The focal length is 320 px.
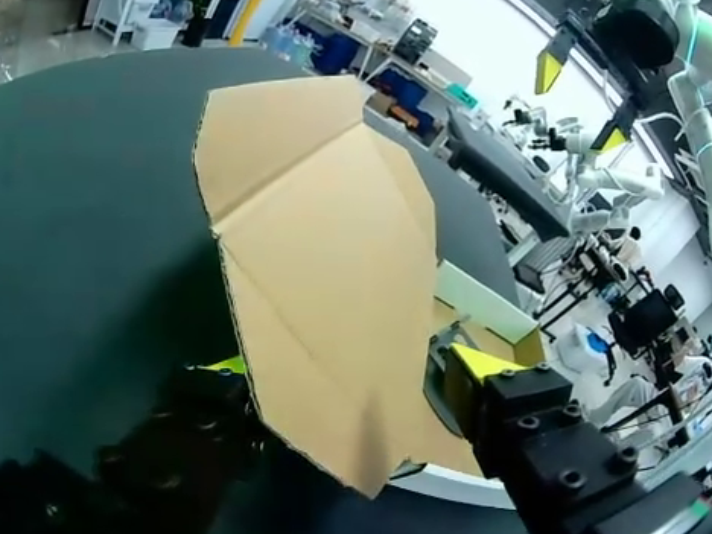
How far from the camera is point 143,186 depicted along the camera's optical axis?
7.90 inches

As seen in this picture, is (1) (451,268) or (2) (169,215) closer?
(2) (169,215)

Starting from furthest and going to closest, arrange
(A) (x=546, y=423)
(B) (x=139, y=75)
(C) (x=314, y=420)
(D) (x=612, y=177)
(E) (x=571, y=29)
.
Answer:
(D) (x=612, y=177) → (B) (x=139, y=75) → (E) (x=571, y=29) → (C) (x=314, y=420) → (A) (x=546, y=423)

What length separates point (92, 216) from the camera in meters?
0.159

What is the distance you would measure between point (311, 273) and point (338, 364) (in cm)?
3.5

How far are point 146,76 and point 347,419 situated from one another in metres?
0.433

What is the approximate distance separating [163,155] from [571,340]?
8.835 feet

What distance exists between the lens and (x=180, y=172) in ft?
0.761

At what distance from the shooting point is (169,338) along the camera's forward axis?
0.497 feet

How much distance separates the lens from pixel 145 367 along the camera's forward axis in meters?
0.133

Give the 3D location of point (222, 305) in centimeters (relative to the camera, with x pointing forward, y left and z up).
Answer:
(18.5, 8.1, -2.5)

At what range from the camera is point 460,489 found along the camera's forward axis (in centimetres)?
14.7

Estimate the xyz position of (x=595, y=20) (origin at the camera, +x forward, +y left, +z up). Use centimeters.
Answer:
(17.4, -23.4, 23.1)

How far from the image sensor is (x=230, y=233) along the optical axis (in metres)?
0.091

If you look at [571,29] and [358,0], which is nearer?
[571,29]

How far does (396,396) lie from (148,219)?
0.192m

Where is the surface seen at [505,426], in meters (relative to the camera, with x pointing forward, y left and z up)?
(0.070, -0.038, -0.043)

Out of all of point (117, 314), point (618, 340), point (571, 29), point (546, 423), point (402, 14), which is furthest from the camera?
point (402, 14)

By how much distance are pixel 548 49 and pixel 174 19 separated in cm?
338.3

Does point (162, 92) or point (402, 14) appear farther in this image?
point (402, 14)

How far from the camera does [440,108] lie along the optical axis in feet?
13.039

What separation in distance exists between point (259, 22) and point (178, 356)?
185.85 inches

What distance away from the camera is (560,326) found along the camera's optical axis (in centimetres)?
246.0
